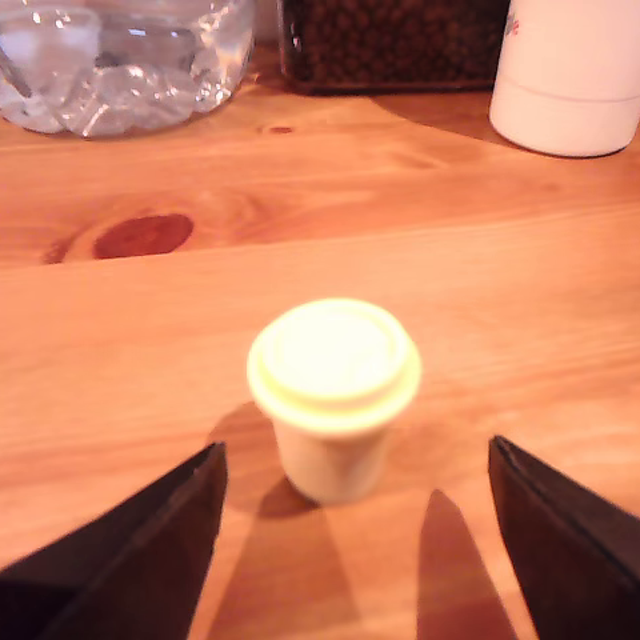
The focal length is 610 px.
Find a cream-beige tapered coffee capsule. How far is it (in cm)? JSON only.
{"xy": [334, 367], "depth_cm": 11.9}
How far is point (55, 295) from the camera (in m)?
0.202
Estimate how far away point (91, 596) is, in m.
0.079
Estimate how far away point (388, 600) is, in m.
0.128
